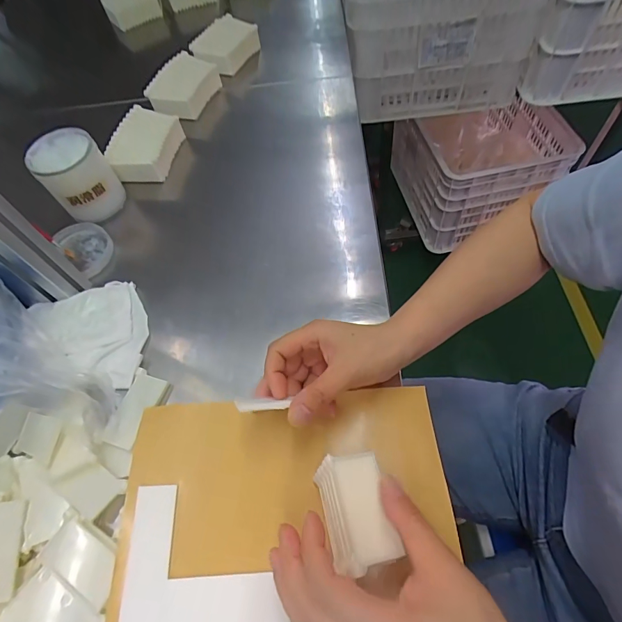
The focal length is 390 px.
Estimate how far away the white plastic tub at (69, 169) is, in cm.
53.4
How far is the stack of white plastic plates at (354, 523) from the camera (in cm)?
29.1
